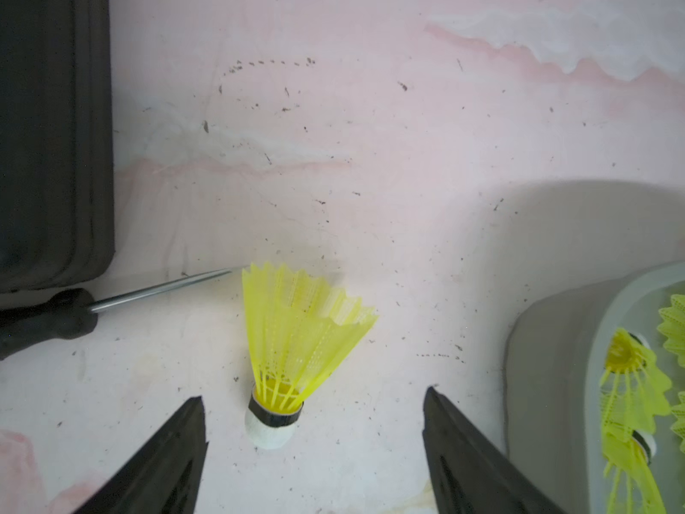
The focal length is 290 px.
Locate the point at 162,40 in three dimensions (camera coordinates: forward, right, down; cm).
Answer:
(14.7, -9.9, -11.2)

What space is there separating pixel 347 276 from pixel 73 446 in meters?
0.154

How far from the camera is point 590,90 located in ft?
0.792

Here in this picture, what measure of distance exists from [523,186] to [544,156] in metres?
0.030

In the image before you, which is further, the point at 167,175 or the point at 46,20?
the point at 167,175

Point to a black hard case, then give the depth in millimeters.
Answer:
(0, 142), 75 millimeters

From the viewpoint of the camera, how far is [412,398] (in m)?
0.179

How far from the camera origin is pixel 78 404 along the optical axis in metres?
0.126

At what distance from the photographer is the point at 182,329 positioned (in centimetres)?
14.2

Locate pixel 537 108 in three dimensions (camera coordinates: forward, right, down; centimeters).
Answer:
(22.4, 14.2, -10.2)

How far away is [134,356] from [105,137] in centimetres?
10.1

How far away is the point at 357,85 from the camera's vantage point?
181mm

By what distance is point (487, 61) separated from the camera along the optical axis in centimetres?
21.3

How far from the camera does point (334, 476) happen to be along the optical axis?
162 mm

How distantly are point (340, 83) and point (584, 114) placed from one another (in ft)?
0.641

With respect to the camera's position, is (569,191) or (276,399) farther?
(569,191)

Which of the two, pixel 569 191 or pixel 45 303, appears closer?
pixel 45 303

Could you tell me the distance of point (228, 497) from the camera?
0.145 meters

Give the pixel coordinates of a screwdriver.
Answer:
(0, 329)
